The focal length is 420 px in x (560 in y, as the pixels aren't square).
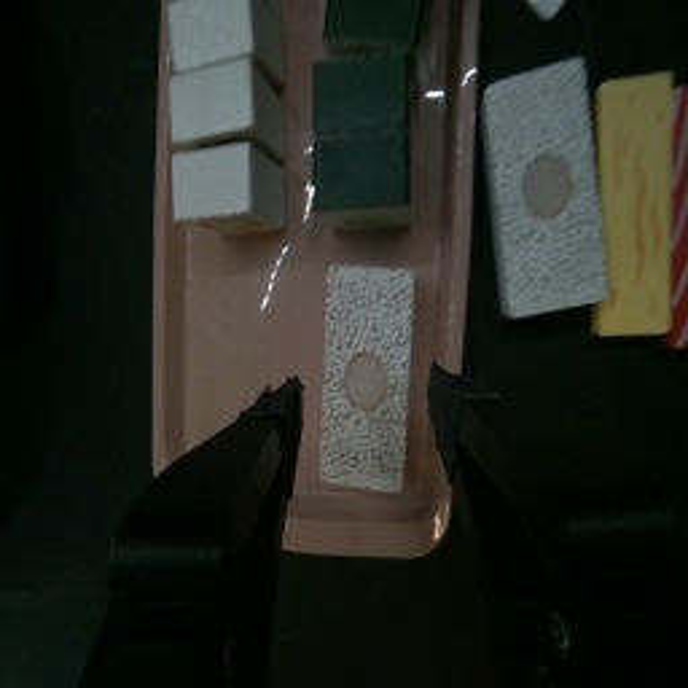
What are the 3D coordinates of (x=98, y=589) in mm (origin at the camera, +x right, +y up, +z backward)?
(-130, -97, -219)

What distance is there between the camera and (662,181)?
0.490 ft

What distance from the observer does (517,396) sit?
6.69 inches

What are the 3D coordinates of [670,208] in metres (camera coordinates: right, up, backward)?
(0.116, 0.036, -0.149)

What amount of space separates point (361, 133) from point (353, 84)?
0.045ft

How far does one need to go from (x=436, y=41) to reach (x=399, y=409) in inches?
4.43

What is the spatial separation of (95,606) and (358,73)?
23.4 cm

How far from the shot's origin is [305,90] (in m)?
0.182

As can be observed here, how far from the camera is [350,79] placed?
153mm

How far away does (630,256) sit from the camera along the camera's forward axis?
152mm

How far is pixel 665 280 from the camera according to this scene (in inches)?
5.90

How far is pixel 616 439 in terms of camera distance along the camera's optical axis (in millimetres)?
162

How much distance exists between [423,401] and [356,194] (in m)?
0.068

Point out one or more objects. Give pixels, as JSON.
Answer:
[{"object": "plain rice block", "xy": [364, 377]}]

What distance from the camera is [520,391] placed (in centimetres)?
17.0
